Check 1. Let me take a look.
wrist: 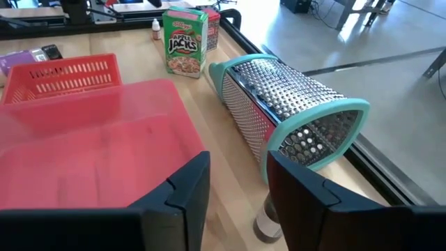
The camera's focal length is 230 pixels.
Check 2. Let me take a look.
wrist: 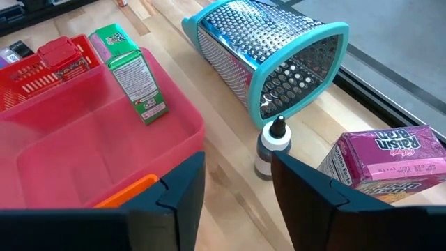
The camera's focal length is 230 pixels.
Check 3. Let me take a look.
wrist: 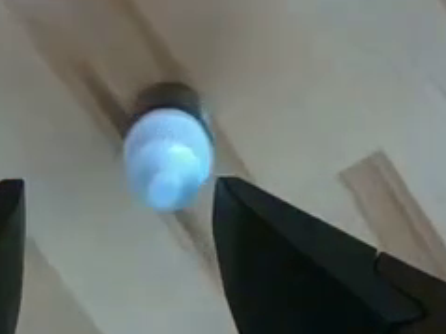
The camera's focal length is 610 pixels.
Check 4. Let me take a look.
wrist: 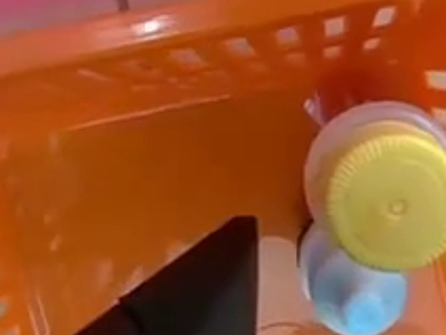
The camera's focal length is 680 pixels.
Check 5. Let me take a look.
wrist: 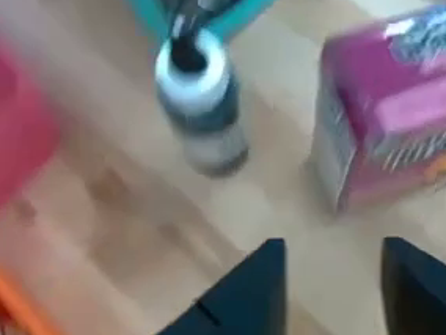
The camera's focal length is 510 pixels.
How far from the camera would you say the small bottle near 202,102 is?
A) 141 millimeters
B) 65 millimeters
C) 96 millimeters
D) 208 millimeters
D
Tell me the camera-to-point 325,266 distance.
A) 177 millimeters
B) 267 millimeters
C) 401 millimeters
B
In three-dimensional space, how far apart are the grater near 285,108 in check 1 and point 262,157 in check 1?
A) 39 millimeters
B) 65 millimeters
B
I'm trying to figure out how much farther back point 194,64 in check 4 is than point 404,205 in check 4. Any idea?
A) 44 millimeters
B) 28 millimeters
B
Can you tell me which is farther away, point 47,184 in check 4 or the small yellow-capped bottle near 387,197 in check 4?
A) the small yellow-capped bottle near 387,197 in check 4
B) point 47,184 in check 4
B
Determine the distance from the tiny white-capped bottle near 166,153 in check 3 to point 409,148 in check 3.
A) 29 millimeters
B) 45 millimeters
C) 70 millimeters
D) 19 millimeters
C
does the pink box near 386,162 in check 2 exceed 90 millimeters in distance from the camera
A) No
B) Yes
B
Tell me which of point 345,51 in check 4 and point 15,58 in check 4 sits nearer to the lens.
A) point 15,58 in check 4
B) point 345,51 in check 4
A
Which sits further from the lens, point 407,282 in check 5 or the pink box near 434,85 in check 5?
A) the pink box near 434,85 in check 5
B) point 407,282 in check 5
A
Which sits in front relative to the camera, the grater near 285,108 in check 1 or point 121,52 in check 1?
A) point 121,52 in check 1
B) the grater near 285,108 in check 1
B
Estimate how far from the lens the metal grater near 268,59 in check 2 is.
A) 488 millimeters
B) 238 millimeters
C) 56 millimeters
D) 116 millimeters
B
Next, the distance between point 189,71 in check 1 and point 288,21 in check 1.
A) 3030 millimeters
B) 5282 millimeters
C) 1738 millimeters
A
